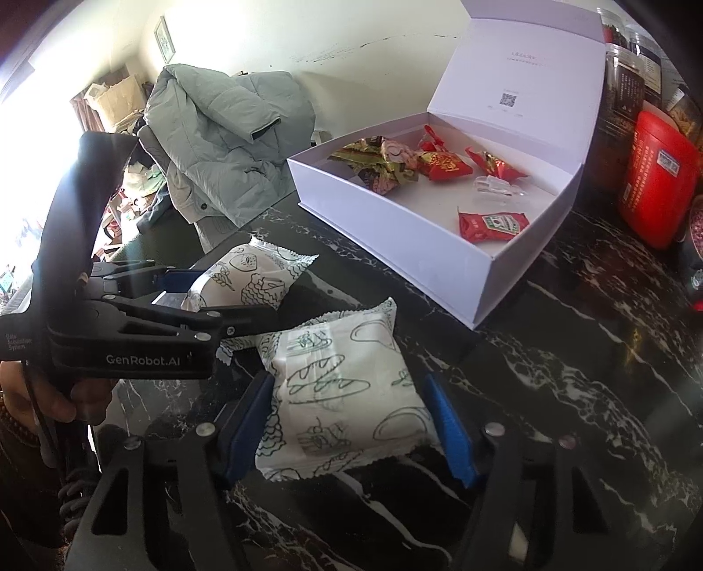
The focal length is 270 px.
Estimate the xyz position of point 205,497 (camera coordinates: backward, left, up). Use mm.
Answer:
(-46, 35, -47)

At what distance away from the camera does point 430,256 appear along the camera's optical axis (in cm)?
15.3

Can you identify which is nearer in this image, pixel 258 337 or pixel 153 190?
pixel 258 337

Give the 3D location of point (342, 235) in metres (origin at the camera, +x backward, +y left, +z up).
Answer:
(-0.239, 0.005, 0.062)

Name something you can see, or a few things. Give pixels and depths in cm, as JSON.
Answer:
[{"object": "ketchup sachet", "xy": [492, 224], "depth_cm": 19.6}]

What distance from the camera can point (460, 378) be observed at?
0.142 metres

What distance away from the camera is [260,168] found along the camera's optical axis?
67.3 centimetres

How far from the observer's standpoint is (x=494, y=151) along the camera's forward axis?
0.260 m

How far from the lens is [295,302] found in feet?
0.656

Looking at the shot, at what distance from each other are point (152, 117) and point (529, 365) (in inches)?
35.80

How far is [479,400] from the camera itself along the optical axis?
0.431 feet

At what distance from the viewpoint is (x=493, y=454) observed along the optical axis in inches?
2.45

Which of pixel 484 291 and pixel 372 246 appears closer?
pixel 484 291

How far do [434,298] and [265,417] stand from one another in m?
0.128

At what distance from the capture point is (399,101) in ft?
1.697

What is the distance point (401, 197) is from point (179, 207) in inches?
25.73

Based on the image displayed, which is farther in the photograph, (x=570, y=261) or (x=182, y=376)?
(x=570, y=261)

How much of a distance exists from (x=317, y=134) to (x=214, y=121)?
359mm
